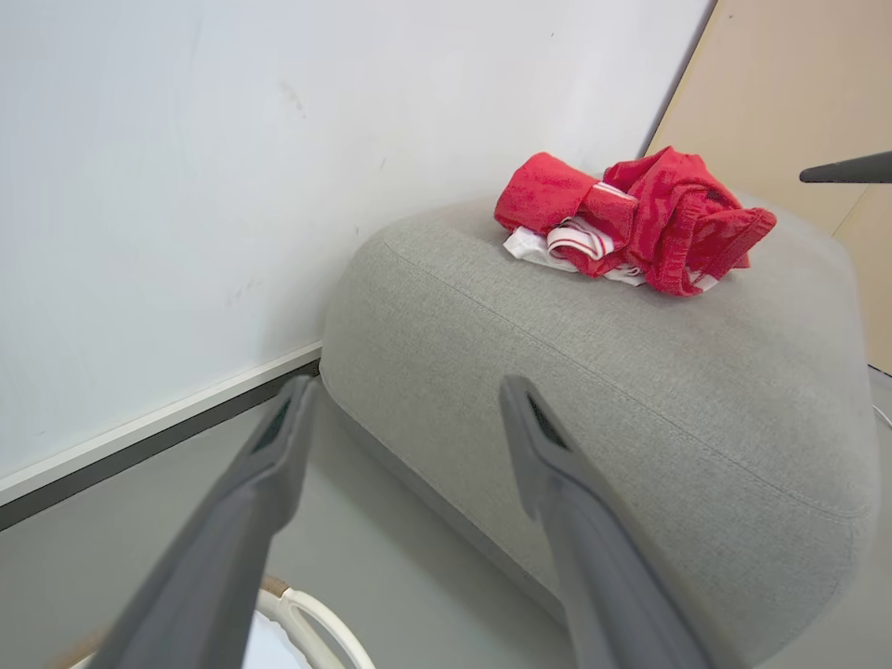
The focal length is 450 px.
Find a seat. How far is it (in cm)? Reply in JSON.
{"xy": [638, 391], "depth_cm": 37.9}
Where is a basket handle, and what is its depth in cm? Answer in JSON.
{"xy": [294, 614], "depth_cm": 36.8}
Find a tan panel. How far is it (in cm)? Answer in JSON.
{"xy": [825, 85], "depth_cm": 107.1}
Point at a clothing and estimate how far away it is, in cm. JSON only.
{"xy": [630, 217], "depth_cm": 42.2}
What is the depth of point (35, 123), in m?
0.34
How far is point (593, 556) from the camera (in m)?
0.06
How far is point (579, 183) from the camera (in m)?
0.44
